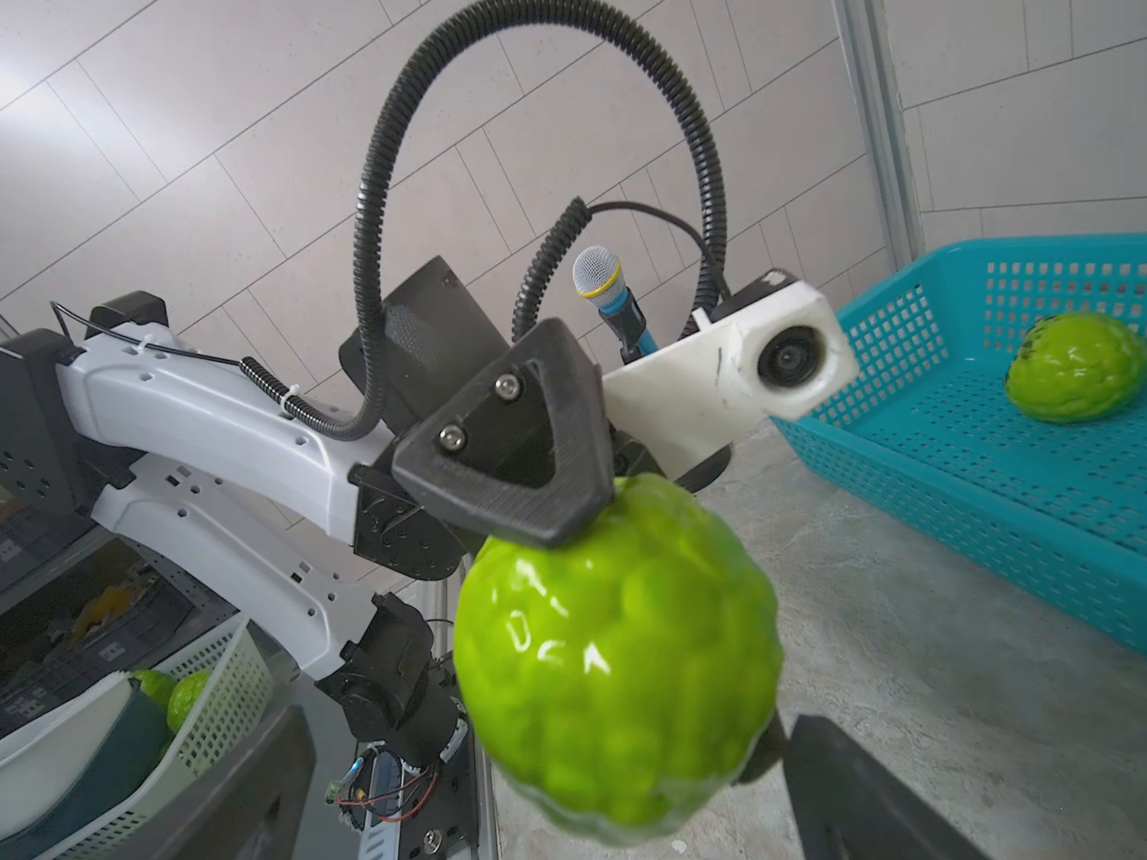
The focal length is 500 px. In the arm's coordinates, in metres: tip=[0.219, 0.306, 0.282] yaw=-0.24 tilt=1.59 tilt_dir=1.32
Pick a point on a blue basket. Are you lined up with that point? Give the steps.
Blue basket: at (1123, 512)
Where the gripper would land if lowered straight down: (593, 797)
Offset right in the image ≈ 0.294 m
Offset up in the image ≈ 0.220 m
Image right, in the arm's axes = (cos(yaw), sin(yaw)) = (cos(-0.24), sin(-0.24)) = (0.971, -0.238)
Image up, in the arm's axes = (-sin(yaw), cos(yaw)) = (0.238, 0.971)
Move = offset right * image right + offset up * image up = 0.294 * (0.971, -0.238) + 0.220 * (0.238, 0.971) = (0.338, 0.144) m
Goal = tip + move = (0.219, 0.306) + (0.338, 0.144) = (0.557, 0.450) m
Distance to move = sqrt(0.338^2 + 0.144^2) = 0.367 m
Lined up (within 0.02 m)? 0.367 >= 0.02, so no
